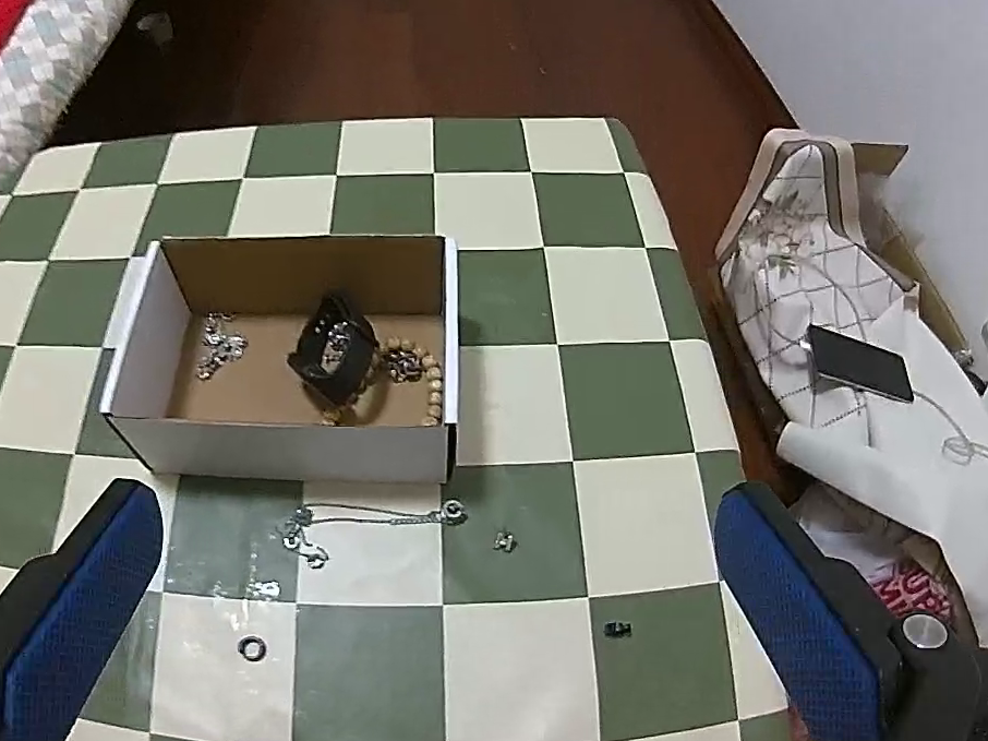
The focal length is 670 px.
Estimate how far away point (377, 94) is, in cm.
131.5
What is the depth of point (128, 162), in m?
0.528
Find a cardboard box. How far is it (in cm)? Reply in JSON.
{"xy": [190, 427], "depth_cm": 31.0}
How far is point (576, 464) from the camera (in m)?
0.366
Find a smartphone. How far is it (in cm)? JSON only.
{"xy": [838, 358], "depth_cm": 67.4}
